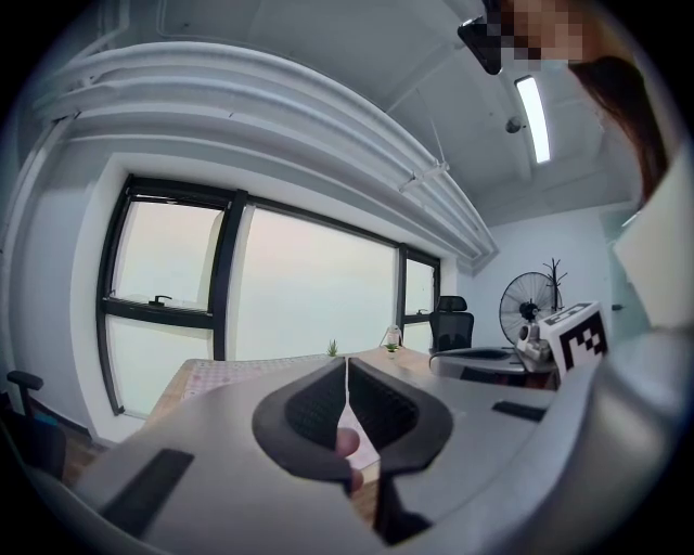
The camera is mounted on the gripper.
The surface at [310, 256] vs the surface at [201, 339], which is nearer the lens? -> the surface at [201, 339]
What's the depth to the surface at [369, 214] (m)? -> 1.26m
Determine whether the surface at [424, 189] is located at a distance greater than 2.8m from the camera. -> no
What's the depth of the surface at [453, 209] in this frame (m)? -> 1.44m
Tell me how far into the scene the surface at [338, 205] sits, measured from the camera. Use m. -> 1.16m
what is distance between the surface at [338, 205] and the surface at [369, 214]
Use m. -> 0.26m
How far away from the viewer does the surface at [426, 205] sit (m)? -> 1.39m
